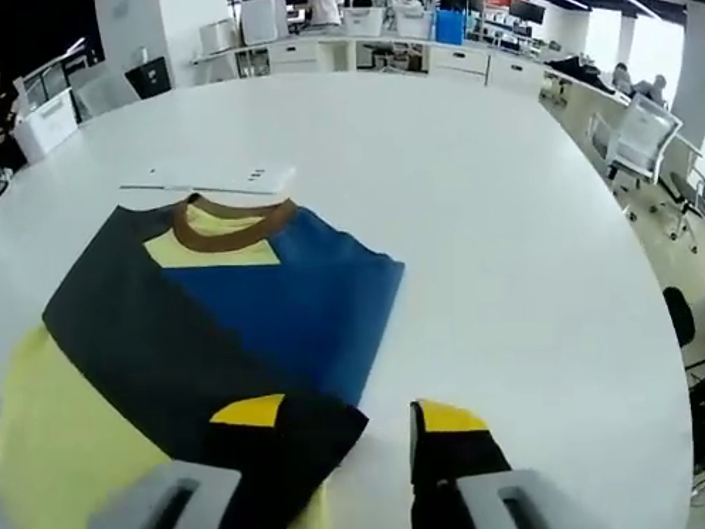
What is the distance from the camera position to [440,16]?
4.714 feet

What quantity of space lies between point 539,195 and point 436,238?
6.74 inches

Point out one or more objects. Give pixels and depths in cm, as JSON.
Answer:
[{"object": "pale strip", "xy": [209, 180], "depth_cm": 33.3}]

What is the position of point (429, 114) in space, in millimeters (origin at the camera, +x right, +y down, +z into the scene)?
(135, -262, 462)

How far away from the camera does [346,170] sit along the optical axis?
1.082ft

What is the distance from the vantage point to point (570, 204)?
290mm

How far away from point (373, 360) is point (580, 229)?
10.76 inches

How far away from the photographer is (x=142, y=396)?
0.151 metres

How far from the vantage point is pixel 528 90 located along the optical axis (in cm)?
152.8

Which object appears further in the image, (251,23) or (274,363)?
(251,23)

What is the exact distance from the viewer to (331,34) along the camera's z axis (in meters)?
1.741

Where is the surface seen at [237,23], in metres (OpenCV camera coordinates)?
(-0.913, -1.947, 1.689)

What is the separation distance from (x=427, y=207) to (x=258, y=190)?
0.179m

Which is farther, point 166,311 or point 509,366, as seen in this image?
point 166,311

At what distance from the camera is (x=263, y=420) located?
8.0 centimetres

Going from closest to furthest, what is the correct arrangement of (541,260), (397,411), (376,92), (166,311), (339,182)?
1. (397,411)
2. (166,311)
3. (541,260)
4. (339,182)
5. (376,92)

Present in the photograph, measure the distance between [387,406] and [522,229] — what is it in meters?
0.213

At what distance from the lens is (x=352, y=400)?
0.514 feet
